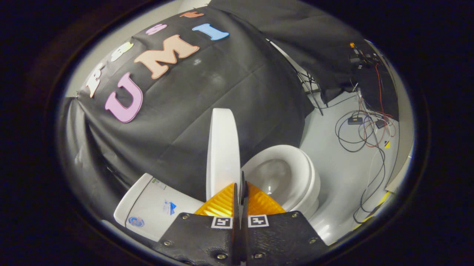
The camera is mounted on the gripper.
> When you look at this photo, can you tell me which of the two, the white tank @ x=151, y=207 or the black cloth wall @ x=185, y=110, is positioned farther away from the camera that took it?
the black cloth wall
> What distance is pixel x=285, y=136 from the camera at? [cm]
It's about 79.1 cm away.
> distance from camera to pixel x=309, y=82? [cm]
Around 96.6 cm.
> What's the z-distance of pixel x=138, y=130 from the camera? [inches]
Pixel x=138, y=130 sits about 21.6 in away.
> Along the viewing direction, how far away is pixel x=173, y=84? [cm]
Roughly 55.3 cm.
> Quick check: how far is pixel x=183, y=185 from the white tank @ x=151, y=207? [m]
~0.493 m
